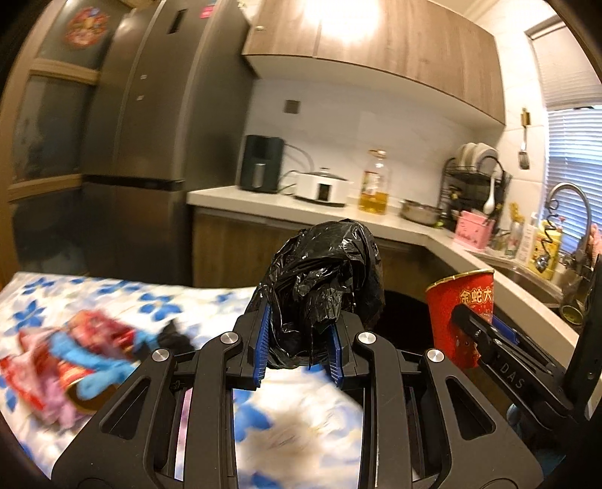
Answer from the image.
Question: Depth-wise, how much farther is point (x=483, y=174) than point (x=352, y=258)?
Answer: around 75.5 cm

Question: Taking point (x=356, y=263) as the reference, how far behind it is point (x=239, y=259) in depth?
Answer: around 81.2 cm

Question: i need the depth for point (x=235, y=208)
Answer: around 85.0 cm

Question: closer to camera: point (x=494, y=249) or point (x=456, y=313)?
Answer: point (x=456, y=313)

